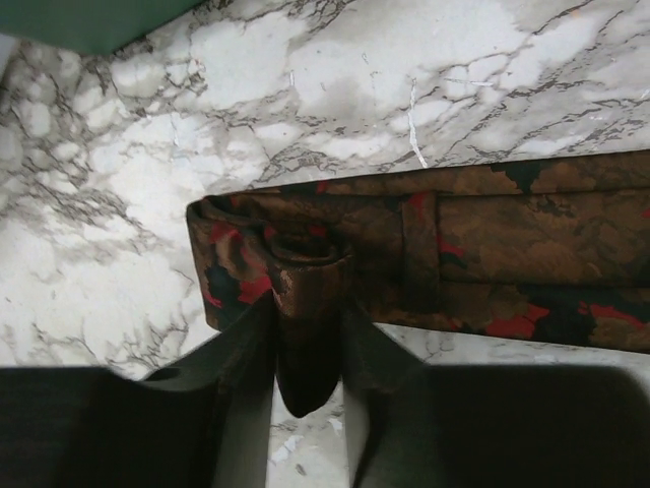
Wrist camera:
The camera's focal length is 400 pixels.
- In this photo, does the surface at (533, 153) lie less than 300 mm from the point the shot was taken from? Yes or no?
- yes
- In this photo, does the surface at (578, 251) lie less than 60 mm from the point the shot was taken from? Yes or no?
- no
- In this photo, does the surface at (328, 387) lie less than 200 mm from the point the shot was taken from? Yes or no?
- yes
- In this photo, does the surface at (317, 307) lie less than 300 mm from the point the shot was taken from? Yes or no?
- yes
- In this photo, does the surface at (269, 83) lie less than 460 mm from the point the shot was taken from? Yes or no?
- yes
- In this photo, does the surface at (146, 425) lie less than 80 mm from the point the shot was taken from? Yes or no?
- yes
